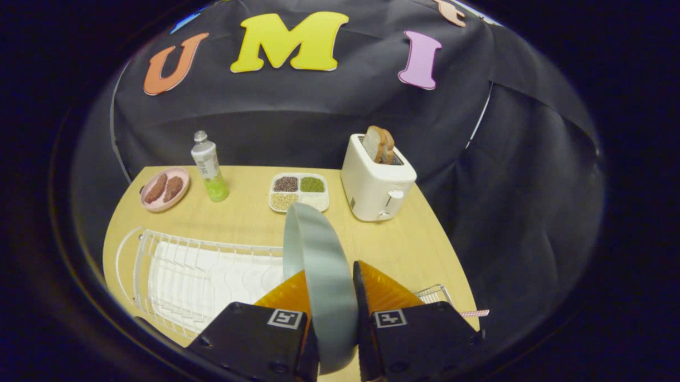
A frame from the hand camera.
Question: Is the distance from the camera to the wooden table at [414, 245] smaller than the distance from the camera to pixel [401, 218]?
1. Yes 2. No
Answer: 1.

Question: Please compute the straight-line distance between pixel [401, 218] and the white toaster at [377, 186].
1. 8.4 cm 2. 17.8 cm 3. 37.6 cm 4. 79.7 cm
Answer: 2.

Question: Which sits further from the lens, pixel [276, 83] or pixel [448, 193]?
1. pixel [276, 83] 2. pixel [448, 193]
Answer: 2.

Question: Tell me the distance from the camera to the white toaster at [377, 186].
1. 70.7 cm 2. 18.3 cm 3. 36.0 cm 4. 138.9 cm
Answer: 3.

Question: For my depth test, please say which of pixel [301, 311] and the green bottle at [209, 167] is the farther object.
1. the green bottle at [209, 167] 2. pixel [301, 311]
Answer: 1.

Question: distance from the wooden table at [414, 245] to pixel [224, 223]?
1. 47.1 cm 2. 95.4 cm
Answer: 1.

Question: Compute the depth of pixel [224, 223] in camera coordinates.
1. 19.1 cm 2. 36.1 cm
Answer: 2.

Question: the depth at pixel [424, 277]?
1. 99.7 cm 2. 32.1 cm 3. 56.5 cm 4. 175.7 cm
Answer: 2.

